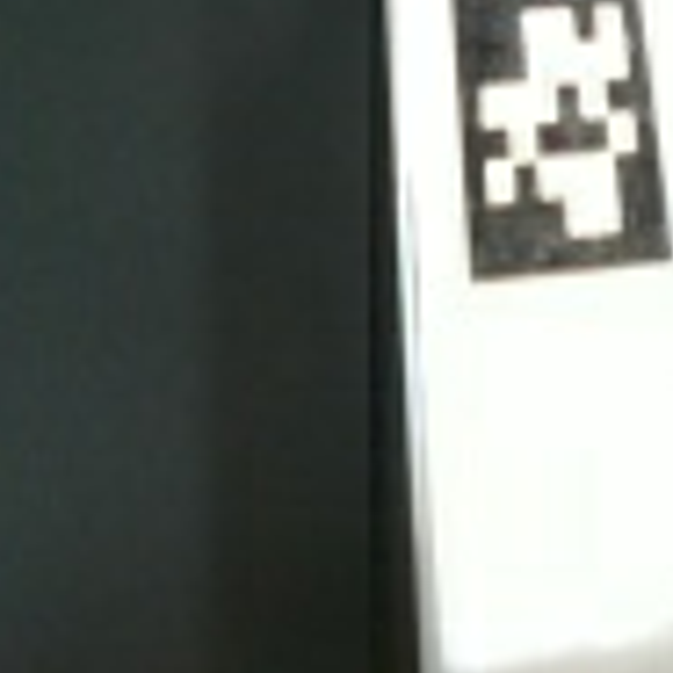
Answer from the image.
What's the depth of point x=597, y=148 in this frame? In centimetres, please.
Somewhere near 11.0 cm.
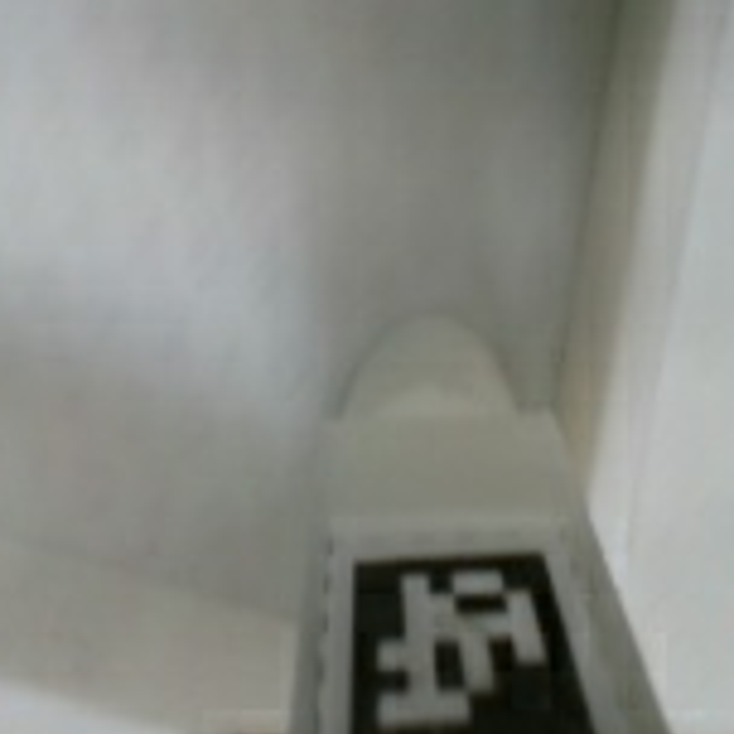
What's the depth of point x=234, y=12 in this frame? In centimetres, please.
Somewhere near 12.4 cm.
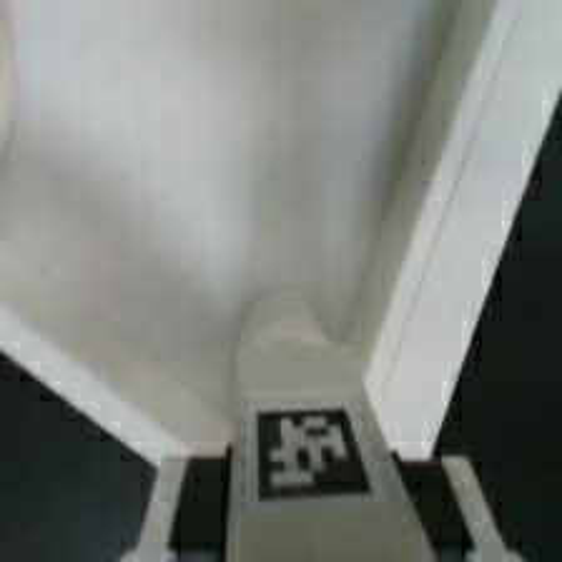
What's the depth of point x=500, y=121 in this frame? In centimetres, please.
Somewhere near 12.1 cm.
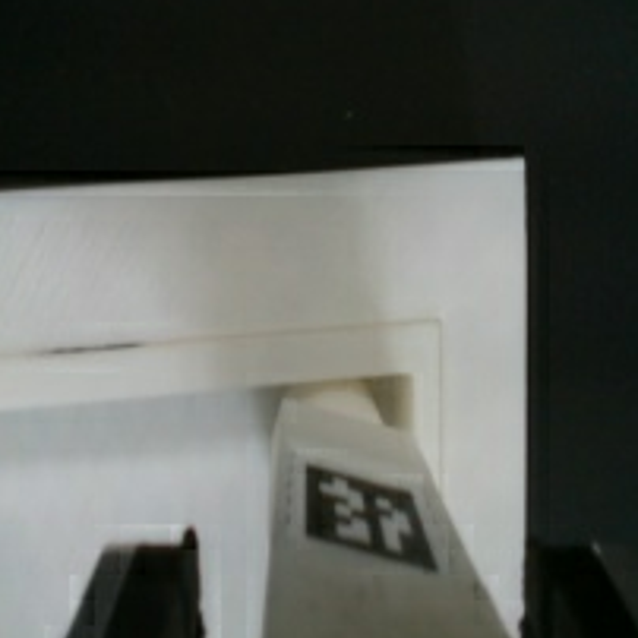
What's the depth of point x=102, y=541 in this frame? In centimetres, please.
Somewhere near 14.6 cm.
